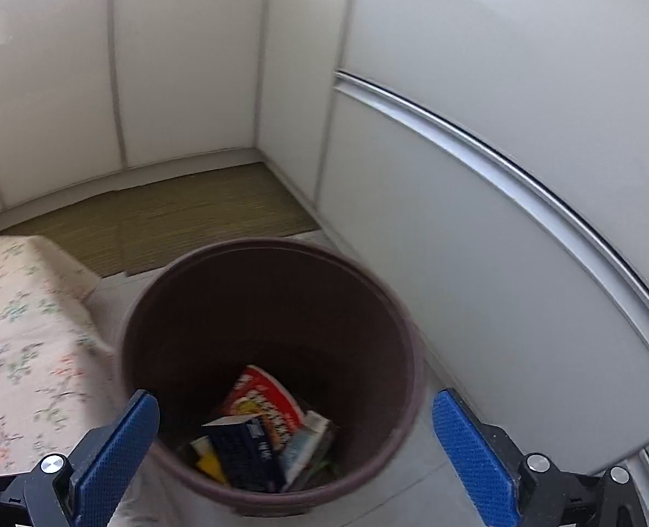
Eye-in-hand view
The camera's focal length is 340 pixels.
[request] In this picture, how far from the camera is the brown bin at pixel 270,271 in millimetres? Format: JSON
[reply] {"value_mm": 366}
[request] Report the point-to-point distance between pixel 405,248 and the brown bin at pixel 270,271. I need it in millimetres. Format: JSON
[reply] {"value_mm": 257}
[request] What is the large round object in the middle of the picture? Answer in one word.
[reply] Bin
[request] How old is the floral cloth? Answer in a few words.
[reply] Can't tell from the photo.
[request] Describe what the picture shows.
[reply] A gripper with blue pads is held above a dark brown round bin with some colourful packages in it, standing on a tiled floor beside white panels and a floral cloth.
